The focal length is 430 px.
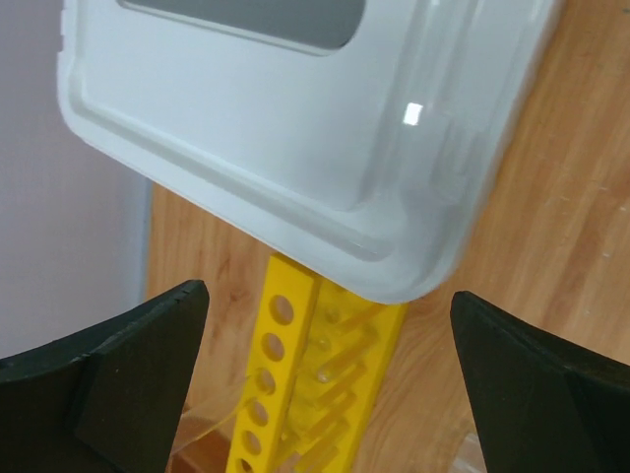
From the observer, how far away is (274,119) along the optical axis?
0.186 m

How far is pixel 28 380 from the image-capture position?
2.55 inches

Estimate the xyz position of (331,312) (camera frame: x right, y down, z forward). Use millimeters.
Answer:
(12, 54, 303)

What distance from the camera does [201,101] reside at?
0.685ft

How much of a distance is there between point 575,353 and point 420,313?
0.249 meters

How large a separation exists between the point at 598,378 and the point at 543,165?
22.6 centimetres

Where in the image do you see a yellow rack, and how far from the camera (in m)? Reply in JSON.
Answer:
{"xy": [283, 374], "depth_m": 0.303}

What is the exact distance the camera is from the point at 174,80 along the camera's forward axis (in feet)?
0.715

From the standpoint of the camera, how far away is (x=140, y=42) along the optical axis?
0.751 feet

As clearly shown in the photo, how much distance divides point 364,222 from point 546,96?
17.1 cm

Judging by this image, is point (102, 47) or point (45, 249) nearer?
point (102, 47)

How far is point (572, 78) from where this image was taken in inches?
9.73

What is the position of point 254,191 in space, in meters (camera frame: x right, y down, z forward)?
(-0.028, -0.021, 0.201)

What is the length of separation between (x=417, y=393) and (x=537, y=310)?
123 millimetres

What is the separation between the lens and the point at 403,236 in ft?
0.534

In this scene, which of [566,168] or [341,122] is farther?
[566,168]

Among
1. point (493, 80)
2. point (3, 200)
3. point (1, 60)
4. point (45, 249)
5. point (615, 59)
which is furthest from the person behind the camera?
point (45, 249)

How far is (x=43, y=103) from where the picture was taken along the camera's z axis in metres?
0.418
